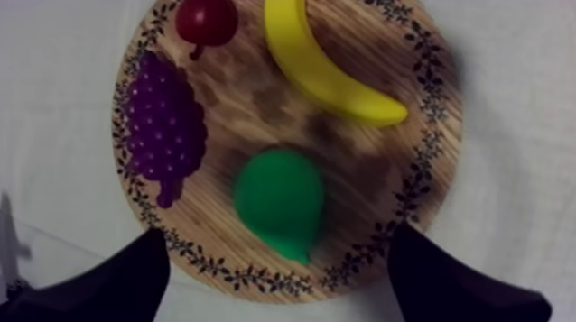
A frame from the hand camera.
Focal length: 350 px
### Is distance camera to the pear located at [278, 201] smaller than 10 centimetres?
no

